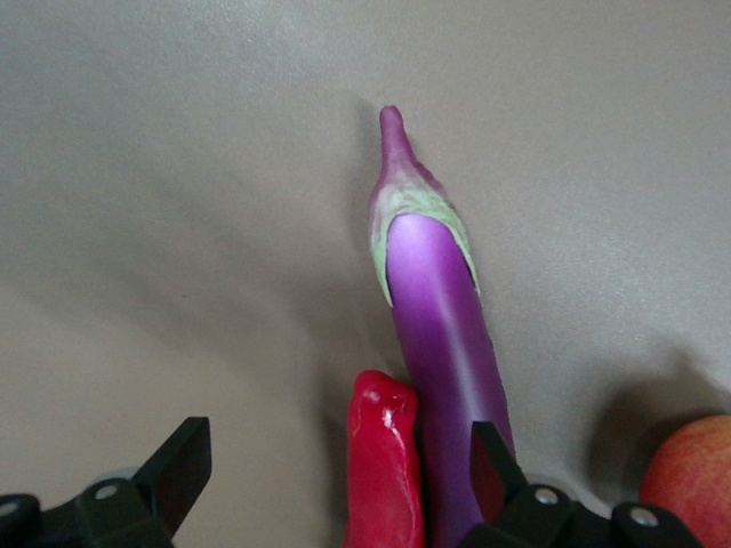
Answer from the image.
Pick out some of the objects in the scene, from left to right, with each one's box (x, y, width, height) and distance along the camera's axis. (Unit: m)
1. red chili pepper: [344, 370, 81, 178], 0.166 m
2. purple eggplant: [370, 106, 144, 442], 0.157 m
3. red peach: [640, 416, 91, 132], 0.175 m

